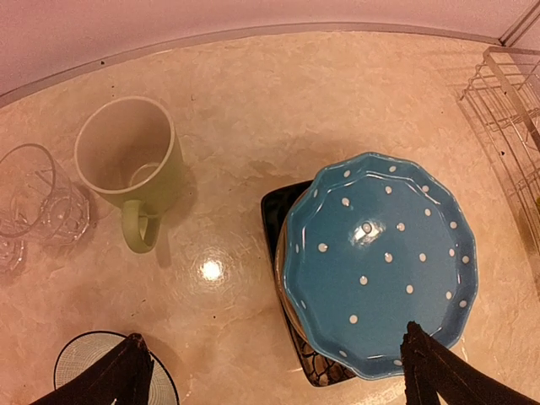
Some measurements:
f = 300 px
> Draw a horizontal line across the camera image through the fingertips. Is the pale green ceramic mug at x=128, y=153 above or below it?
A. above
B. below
A.
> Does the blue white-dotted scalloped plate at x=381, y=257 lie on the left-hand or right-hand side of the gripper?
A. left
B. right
B.
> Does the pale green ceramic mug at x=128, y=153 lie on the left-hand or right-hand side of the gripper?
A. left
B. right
A.
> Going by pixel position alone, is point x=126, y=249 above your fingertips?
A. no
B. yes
B.
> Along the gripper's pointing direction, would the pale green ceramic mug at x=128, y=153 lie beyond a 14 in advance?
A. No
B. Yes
A.
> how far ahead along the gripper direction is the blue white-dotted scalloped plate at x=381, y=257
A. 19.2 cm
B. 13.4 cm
B.
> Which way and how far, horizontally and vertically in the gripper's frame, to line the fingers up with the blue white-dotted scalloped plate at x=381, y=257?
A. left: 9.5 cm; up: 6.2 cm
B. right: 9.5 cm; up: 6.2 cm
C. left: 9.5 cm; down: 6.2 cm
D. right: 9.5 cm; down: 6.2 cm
D.
